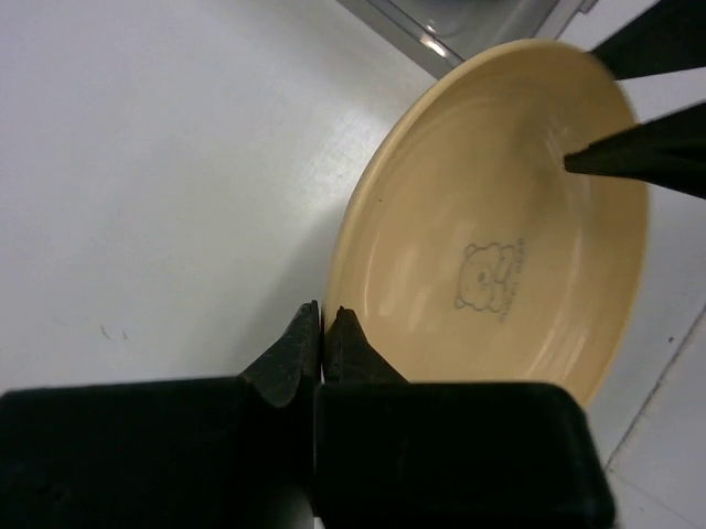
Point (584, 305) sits 22.7 cm from the camera.
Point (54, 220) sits 35.5 cm from the camera.
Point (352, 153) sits 38.3 cm from the camera.
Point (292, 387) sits 7.9 cm from the camera.
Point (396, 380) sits 8.3 cm from the camera.
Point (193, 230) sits 36.9 cm from the camera.
